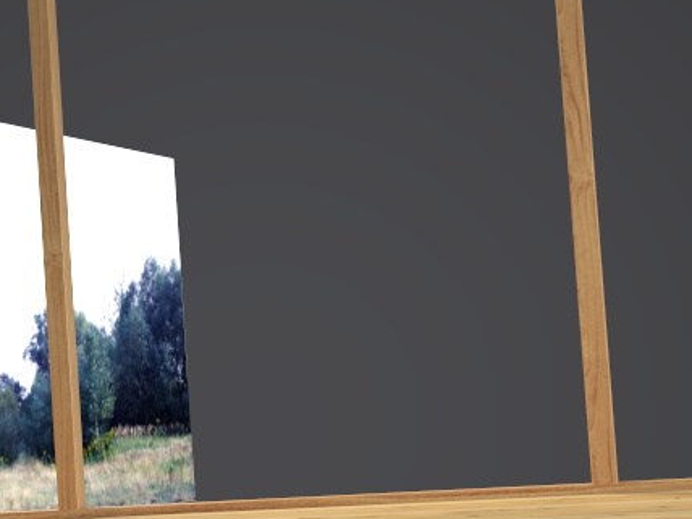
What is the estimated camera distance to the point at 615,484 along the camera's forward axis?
4638mm

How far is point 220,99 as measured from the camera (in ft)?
16.6

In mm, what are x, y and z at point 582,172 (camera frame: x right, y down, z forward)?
(767, -280, 4750)

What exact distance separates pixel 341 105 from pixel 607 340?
1.20 meters

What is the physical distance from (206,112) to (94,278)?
2.36 ft

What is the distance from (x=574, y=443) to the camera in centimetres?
470

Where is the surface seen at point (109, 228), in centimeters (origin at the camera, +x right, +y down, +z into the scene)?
(-85, -11, 513)

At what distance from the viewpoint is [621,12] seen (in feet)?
15.7

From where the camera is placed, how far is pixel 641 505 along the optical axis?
4.10 metres

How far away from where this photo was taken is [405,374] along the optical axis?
4.84m

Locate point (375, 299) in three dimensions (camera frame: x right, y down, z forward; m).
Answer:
(0.10, 0.14, 4.89)

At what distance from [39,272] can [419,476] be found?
5.15 ft

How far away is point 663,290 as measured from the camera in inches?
184

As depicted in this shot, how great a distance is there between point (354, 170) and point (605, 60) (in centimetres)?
90

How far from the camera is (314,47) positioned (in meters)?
5.01

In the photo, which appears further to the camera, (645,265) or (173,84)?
(173,84)

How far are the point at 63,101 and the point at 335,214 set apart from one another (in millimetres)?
1109

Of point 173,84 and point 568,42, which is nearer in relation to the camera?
point 568,42

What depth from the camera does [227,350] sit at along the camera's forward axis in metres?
4.99

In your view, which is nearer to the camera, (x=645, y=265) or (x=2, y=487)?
(x=645, y=265)

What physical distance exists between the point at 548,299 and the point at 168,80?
1.55m
